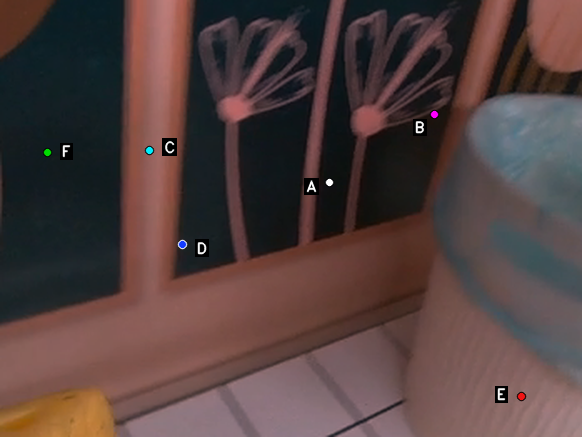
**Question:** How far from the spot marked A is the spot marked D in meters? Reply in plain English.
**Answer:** As the crow flies, the spot marked D to the spot marked A is 0.154 metres.

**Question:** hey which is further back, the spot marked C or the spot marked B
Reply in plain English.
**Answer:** Of the spot marked C and the spot marked B, the one with the larger depth is the spot marked B.

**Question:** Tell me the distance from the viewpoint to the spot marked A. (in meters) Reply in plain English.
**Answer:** The spot marked A lies at roughly 0.645 metres from the camera.

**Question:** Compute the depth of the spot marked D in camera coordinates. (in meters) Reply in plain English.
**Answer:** The estimated depth of the spot marked D from the camera is 0.588 metres.

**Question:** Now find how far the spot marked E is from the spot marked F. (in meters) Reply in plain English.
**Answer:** The vector from the spot marked F to the spot marked E has a length of 0.392 metres.

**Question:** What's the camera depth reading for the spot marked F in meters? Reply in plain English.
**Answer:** The z-distance from the camera to the spot marked F is 0.473 metres.

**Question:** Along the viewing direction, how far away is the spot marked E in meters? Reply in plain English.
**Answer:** In this image, the depth of the spot marked E is roughly 0.500 metres.

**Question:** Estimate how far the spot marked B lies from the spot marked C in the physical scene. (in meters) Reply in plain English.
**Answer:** The estimated distance from the spot marked B to the spot marked C is 0.306 metres.

